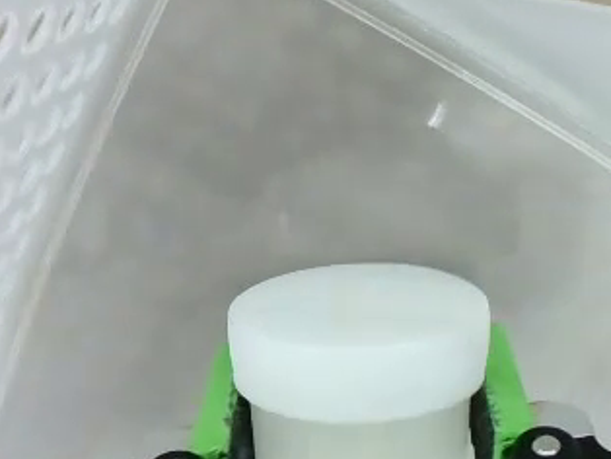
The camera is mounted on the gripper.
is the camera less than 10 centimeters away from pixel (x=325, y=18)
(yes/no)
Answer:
No
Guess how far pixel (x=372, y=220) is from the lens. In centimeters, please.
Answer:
About 16.1 centimeters
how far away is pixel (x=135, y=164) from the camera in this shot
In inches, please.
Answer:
About 6.2 inches
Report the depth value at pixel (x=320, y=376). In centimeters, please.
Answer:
About 11.8 centimeters
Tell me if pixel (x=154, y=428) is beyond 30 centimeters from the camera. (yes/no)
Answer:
No
